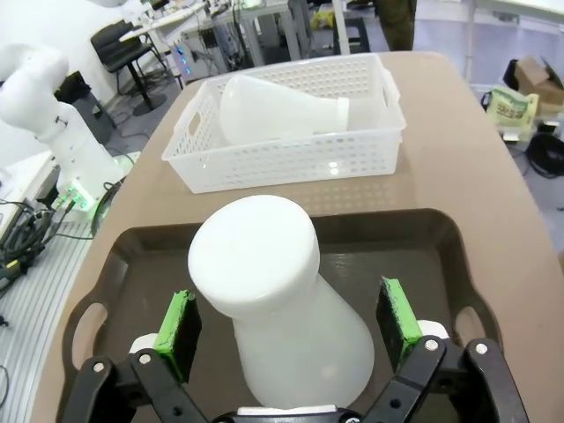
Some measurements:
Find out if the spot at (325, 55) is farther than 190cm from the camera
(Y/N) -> Y
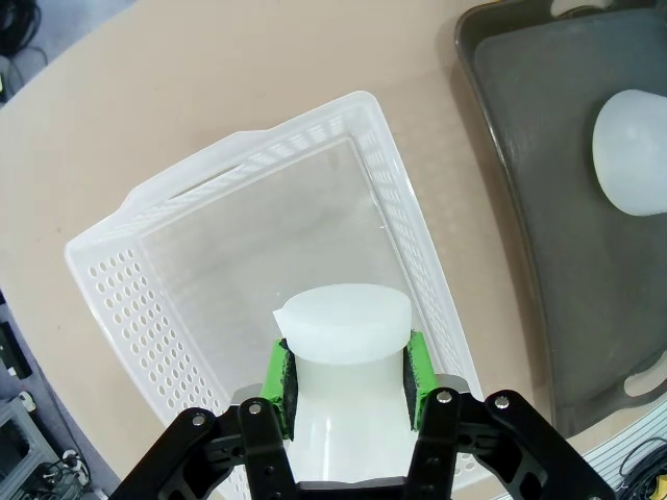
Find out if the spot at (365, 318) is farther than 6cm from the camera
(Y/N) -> Y
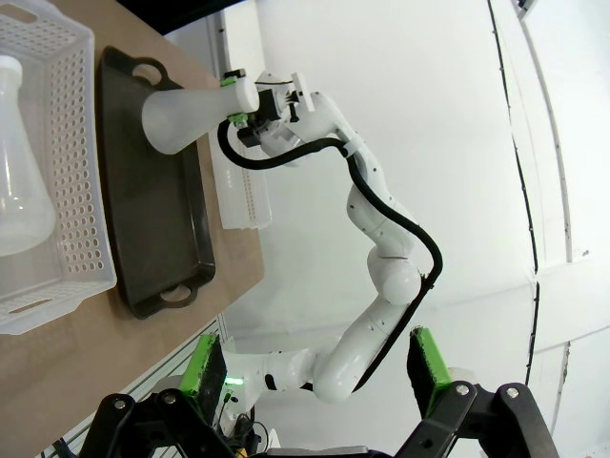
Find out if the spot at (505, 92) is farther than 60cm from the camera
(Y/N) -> Y
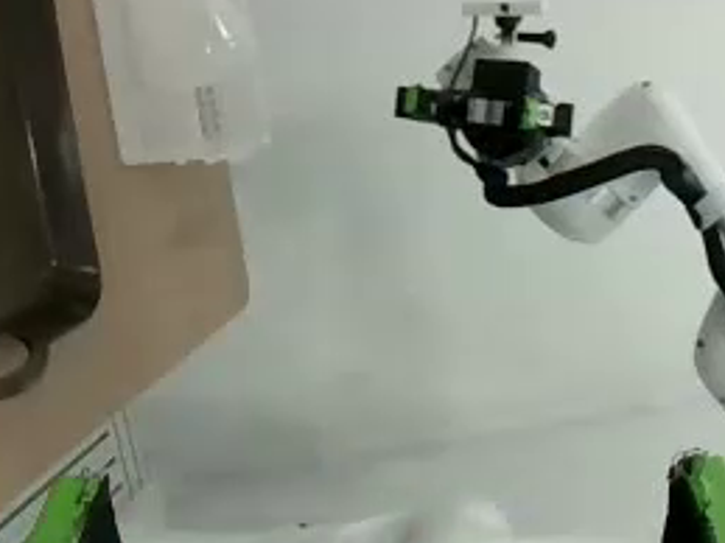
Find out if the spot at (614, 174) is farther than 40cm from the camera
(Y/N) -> Y
